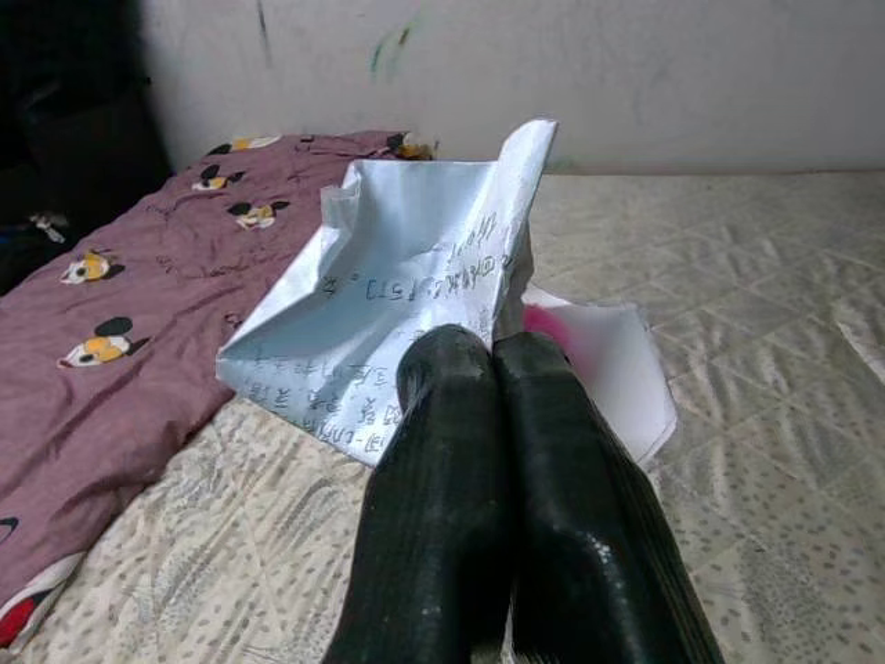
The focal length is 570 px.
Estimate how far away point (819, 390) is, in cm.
63.3
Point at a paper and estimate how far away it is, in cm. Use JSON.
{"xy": [416, 249], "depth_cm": 14.8}
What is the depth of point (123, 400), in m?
0.710
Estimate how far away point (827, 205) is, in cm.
98.2
